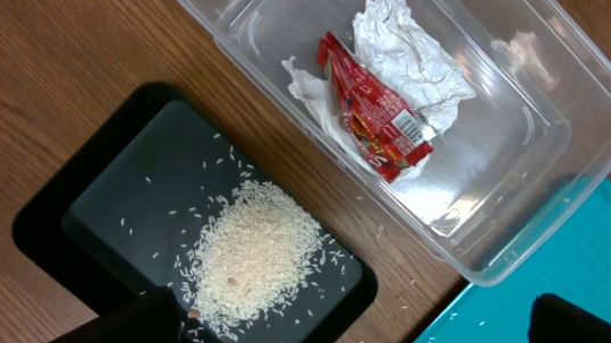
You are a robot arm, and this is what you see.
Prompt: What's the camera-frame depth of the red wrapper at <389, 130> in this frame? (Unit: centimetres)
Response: 31.7 cm or so.

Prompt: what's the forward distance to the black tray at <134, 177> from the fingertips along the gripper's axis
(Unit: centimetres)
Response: Around 23.4 cm to go.

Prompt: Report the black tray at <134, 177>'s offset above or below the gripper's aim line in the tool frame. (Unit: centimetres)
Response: The gripper's vertical error to the black tray at <134, 177>, expressed in its own frame, is 7.7 cm down.

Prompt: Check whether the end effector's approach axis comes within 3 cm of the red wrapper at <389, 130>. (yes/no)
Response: No.

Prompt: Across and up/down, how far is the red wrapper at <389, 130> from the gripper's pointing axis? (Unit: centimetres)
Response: Move the gripper 2.9 cm right and 3.1 cm down.

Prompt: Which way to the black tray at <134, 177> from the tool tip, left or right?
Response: Confirmed: left.

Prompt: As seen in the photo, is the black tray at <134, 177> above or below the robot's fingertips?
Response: The black tray at <134, 177> appears above the robot's fingertips in the photo.

